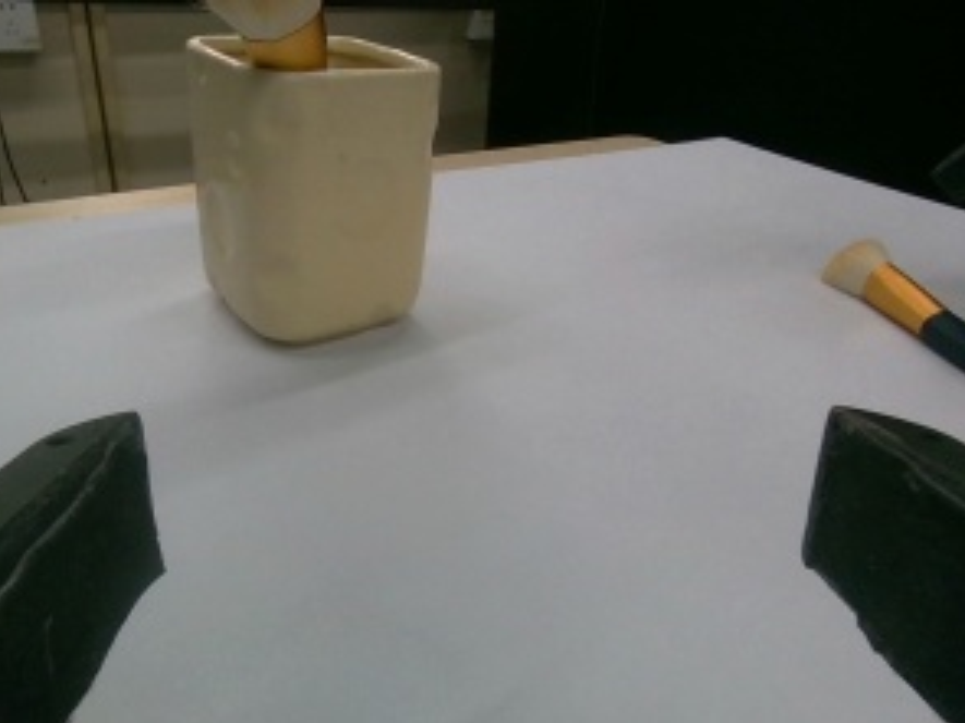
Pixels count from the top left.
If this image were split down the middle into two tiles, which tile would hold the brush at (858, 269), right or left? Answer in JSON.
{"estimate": "right"}

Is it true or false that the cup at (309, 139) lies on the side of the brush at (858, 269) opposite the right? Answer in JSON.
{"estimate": "true"}

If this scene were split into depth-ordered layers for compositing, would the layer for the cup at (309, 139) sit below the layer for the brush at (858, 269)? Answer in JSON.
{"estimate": "no"}

